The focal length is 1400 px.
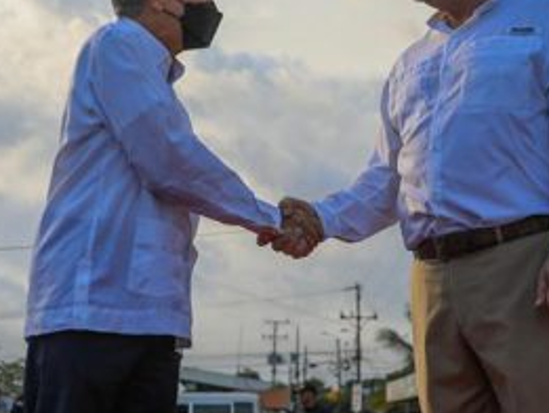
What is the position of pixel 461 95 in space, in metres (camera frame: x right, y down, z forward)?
(0.47, -0.28, 3.53)

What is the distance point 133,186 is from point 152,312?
321 millimetres

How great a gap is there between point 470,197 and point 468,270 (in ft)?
0.60

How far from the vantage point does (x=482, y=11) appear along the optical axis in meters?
3.65

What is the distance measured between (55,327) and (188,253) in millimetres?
429

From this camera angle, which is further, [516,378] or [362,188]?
[362,188]

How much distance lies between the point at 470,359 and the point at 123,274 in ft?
2.91

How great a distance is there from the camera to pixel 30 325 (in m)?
3.44

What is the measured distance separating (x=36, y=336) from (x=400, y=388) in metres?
63.6

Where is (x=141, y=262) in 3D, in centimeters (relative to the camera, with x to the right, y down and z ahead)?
(-32, 14, 344)

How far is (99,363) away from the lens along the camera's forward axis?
336cm

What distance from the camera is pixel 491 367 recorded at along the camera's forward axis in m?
3.35

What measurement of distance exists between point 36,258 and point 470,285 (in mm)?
1071

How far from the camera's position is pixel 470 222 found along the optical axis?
3.45 metres

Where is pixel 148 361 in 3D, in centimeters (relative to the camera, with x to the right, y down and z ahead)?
(-31, 39, 348)

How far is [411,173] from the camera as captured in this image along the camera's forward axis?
3.68 meters

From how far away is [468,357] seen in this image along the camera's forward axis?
347 cm

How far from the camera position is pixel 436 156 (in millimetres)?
3549

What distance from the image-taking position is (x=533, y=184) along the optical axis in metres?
3.44
